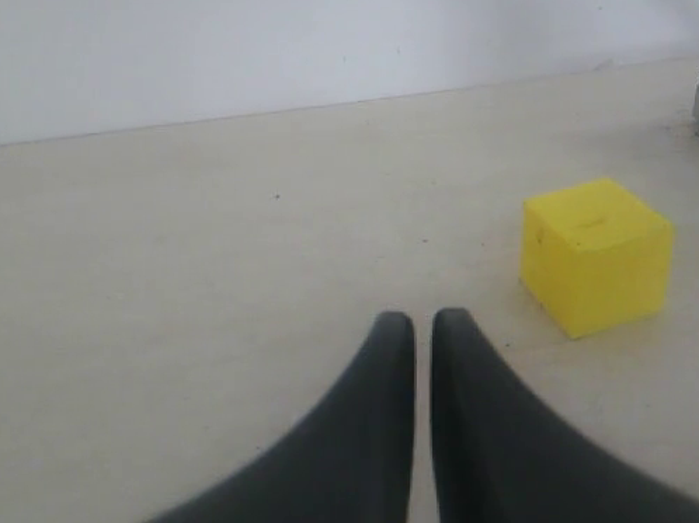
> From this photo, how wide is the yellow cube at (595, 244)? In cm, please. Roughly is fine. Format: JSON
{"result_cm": 9}
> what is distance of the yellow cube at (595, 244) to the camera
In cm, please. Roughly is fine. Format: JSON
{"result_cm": 36}
